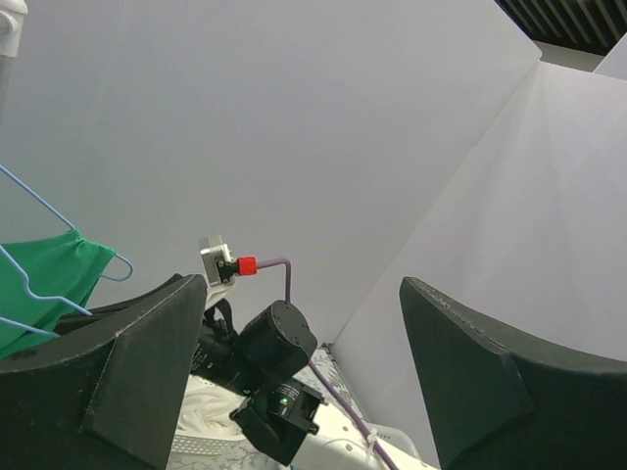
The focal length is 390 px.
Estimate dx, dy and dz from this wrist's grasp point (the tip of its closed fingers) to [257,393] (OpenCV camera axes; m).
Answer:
(-0.051, 0.148, 0.262)

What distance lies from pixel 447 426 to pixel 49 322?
54.5 cm

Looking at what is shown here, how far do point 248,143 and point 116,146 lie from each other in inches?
9.19

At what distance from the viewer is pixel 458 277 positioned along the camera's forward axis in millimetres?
939

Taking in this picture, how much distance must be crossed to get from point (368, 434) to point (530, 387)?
409 mm

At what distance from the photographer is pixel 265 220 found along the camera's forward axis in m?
0.861

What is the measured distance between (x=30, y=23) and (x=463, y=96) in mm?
835

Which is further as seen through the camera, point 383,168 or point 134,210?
point 383,168

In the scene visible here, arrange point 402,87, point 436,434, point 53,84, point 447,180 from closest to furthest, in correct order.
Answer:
point 436,434 < point 53,84 < point 402,87 < point 447,180

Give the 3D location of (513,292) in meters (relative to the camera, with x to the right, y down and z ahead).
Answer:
(0.452, 0.117, 0.829)

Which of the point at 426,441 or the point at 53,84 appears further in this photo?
the point at 426,441

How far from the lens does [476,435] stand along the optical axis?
85 mm

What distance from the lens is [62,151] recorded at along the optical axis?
0.619 meters

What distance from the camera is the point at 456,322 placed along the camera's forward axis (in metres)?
0.097

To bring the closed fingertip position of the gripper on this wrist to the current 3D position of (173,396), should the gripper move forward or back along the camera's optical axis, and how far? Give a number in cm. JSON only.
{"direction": "back", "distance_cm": 3.3}

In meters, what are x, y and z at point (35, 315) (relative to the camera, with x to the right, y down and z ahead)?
(-0.333, 0.095, 0.468)

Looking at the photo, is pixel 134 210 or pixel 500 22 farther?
pixel 500 22

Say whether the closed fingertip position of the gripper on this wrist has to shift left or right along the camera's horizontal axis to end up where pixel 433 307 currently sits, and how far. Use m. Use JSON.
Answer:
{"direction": "right", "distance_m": 0.039}

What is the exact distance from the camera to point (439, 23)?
2.509 feet

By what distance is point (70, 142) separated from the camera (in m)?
0.618

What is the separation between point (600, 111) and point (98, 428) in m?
0.985

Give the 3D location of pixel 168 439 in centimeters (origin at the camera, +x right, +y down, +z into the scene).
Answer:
(-4.1, 6.0, 11.3)

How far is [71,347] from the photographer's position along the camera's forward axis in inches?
3.09

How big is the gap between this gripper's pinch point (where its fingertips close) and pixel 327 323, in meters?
1.049

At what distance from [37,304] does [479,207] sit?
2.949ft

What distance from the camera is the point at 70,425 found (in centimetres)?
6.6

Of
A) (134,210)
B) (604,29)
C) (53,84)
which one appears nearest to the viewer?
(53,84)
